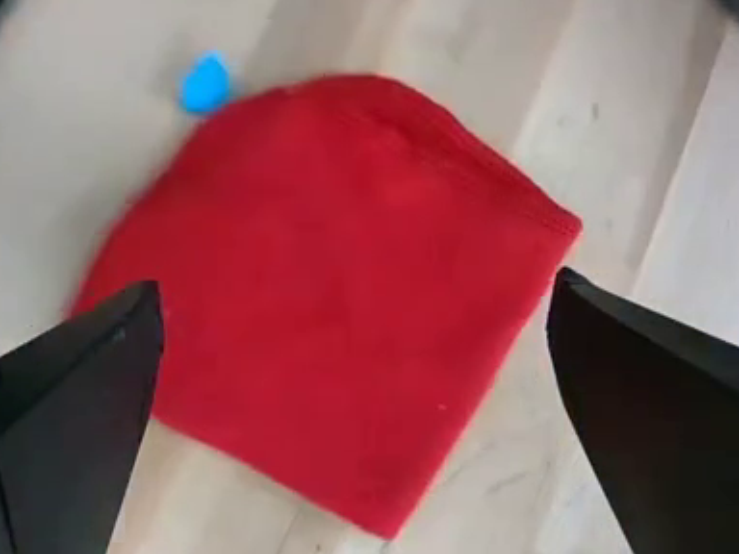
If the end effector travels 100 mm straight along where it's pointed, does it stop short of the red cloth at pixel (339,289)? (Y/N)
N
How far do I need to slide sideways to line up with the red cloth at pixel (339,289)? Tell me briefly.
About 2 mm to the left, I think.
